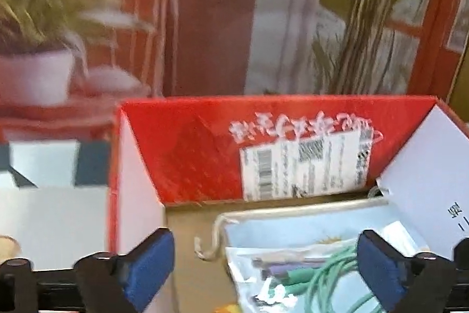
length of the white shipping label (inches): 5.1
